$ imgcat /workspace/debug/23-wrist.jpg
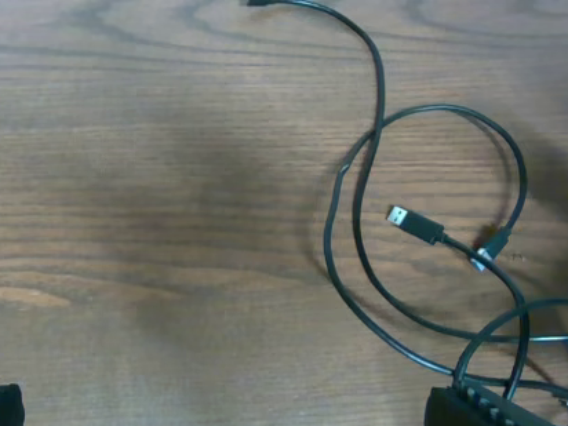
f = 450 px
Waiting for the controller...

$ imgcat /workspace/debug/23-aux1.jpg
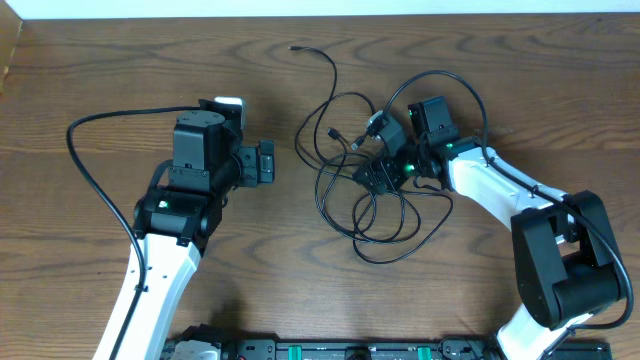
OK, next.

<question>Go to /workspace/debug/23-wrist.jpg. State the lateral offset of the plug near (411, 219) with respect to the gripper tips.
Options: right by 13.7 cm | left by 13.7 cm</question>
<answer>right by 13.7 cm</answer>
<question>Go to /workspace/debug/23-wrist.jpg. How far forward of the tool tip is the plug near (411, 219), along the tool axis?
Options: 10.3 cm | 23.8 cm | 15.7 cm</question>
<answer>23.8 cm</answer>
